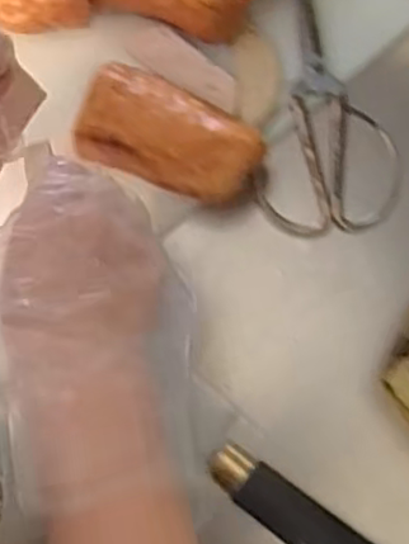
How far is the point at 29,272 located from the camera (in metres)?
0.380

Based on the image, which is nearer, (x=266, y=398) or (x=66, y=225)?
(x=66, y=225)

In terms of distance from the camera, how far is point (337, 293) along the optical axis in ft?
1.598

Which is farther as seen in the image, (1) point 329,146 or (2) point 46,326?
(1) point 329,146

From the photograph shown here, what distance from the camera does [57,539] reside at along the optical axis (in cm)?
31.7

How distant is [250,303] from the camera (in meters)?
0.492

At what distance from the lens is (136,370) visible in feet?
1.193

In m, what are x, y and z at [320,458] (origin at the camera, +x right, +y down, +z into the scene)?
(0.072, 0.114, 0.488)

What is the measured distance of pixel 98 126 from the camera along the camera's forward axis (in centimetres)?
46.9

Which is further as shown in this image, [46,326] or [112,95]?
[112,95]

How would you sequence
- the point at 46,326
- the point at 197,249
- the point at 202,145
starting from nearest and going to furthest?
1. the point at 46,326
2. the point at 202,145
3. the point at 197,249

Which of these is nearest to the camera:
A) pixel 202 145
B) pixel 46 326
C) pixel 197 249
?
pixel 46 326

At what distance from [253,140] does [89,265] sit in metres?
0.141

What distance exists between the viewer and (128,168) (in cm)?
47.4

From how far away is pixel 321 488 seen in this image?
0.486 metres

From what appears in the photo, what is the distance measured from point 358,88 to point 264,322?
168 millimetres

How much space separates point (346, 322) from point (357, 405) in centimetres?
5.2

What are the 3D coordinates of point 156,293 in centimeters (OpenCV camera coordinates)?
(-2.3, 1.0, 39.9)

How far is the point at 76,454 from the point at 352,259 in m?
0.227

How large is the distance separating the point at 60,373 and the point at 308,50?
0.922 ft

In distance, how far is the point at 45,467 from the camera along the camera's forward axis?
33.6 cm

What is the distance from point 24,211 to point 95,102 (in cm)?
11.1

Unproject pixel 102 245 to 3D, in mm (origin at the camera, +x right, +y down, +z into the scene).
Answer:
(-49, -13, 386)
